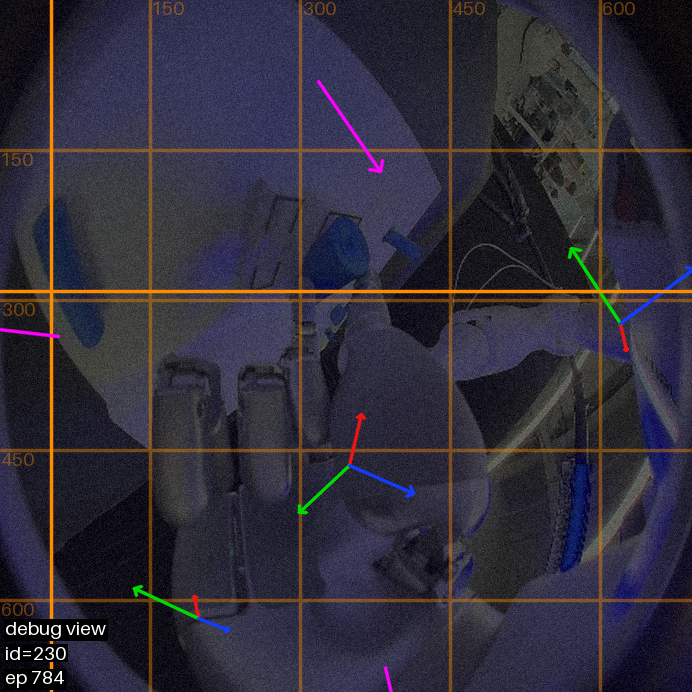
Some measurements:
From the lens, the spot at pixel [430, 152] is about 148 millimetres away.
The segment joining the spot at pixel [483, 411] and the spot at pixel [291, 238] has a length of 1231 millimetres.
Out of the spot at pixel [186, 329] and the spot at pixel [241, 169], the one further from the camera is the spot at pixel [186, 329].
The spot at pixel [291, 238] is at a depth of 107 millimetres.
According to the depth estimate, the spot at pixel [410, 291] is 742 millimetres from the camera.
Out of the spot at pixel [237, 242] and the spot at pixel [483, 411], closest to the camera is the spot at pixel [237, 242].
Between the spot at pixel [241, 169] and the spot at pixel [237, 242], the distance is 35 millimetres.
